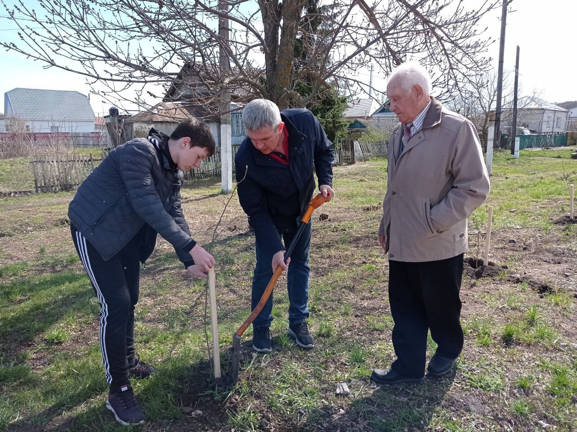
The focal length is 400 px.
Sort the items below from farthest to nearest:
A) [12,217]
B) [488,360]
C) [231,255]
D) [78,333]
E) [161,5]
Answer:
[12,217] > [231,255] > [161,5] > [78,333] > [488,360]

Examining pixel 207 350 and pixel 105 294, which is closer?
pixel 105 294

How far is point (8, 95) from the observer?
5091cm

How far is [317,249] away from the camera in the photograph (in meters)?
5.89

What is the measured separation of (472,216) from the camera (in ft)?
23.2

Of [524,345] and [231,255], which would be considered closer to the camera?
[524,345]

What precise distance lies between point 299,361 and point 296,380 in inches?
8.7

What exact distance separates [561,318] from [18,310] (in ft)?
16.6

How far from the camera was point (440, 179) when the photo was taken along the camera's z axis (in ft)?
7.23

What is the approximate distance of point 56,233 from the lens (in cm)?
760

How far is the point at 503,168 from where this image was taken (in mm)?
16078

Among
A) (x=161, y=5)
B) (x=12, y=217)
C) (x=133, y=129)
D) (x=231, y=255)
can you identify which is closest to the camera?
(x=161, y=5)

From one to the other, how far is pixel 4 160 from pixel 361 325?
2277 centimetres

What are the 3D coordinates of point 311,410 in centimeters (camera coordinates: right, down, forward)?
(14, 117, 241)

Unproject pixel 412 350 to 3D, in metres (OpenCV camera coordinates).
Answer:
(0.79, 0.85, 2.54)

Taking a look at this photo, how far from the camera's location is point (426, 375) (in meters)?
2.66

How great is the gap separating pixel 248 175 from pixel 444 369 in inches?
71.6

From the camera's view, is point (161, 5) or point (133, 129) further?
point (133, 129)

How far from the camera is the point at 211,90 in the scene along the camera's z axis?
225 inches

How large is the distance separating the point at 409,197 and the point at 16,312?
398 cm

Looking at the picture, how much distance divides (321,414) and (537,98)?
196 feet

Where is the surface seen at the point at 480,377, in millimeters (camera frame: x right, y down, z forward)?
(1249, 1051, 2607)

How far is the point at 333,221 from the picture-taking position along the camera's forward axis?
7.62m
